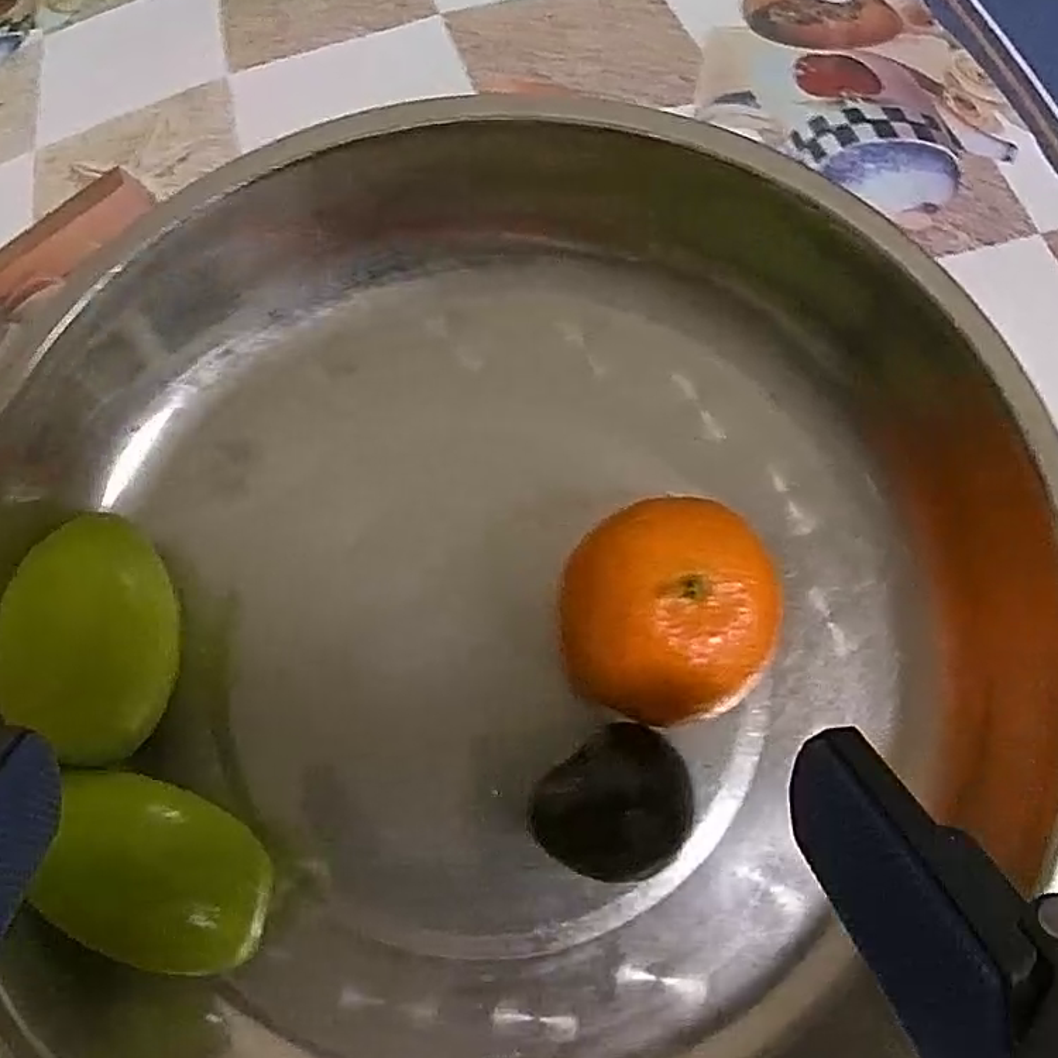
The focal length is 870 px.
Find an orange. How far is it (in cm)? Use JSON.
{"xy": [672, 611], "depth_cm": 13.2}
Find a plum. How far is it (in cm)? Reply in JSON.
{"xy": [611, 801], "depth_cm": 13.3}
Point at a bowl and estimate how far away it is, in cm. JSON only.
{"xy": [961, 308], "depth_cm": 14.1}
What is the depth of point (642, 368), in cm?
18.2
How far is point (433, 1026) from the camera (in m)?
0.146
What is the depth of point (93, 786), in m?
0.146
